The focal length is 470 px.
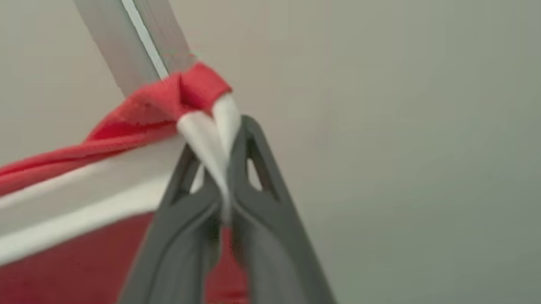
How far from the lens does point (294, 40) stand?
0.367 m

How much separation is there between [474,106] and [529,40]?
2.49 inches

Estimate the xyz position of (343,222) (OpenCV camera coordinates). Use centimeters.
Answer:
(6.3, 6.2, 44.4)

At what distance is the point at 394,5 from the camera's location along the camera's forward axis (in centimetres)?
35.6

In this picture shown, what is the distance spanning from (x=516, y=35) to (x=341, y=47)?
0.129 metres

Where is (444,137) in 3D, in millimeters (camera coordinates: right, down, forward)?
(140, -13, 407)

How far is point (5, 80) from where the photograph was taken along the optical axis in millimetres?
368

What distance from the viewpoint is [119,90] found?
0.386 meters

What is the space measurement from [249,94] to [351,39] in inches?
3.57

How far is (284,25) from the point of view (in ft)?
1.184

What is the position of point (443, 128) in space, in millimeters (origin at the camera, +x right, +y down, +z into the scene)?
(139, -20, 404)

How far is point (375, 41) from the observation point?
37.0cm

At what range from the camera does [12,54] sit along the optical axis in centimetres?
35.9

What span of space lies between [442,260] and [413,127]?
0.448 feet

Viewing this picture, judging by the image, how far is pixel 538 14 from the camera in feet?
1.195

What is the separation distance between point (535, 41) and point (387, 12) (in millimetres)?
114

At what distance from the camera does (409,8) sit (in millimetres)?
358

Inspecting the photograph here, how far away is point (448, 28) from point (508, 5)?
4.5 cm
